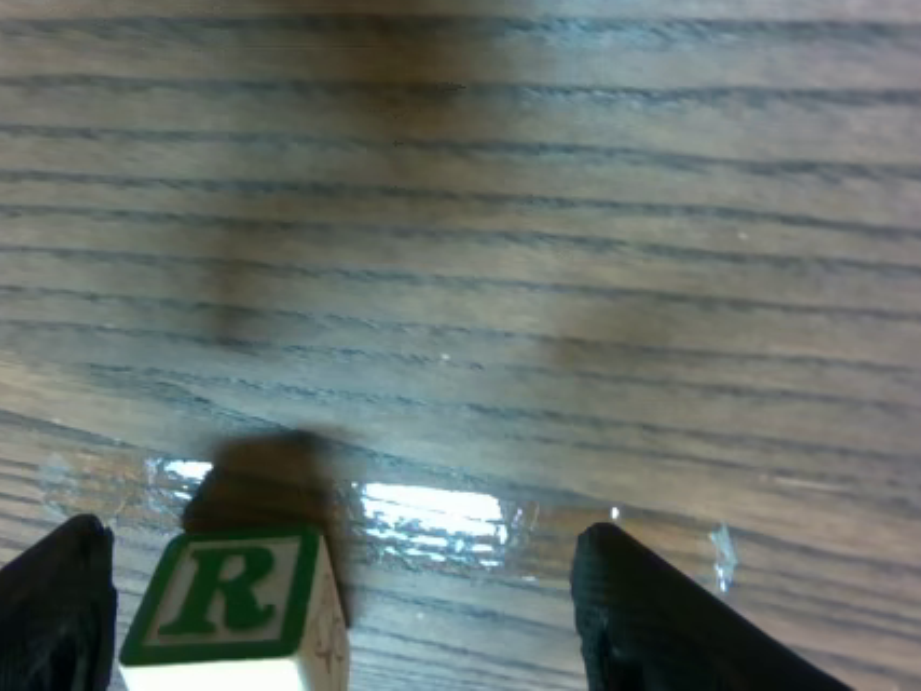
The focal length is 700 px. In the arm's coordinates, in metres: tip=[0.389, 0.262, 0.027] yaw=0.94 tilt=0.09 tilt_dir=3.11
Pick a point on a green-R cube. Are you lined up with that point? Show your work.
Green-R cube: at (240, 627)
Spot straight below the gripper: (369, 433)
Offset right in the image ≈ -0.018 m
Offset up in the image ≈ -0.017 m
Image right, in the arm's axes = (cos(yaw), sin(yaw)) = (cos(0.94), sin(0.94)) = (0.590, 0.808)
Image up, in the arm's axes = (-sin(yaw), cos(yaw)) = (-0.808, 0.590)
Move = offset right × image right + offset up × image up = -0.018 × (0.590, 0.808) + (-0.017) × (-0.808, 0.590) = (0.003, -0.025) m
Target = tip + move = (0.389, 0.262) + (0.003, -0.025) = (0.392, 0.237) m
Distance to move = √(0.003² + (-0.025)²) = 0.025 m
Lined up (within 0.02 m)? 0.025 ≥ 0.02, so no
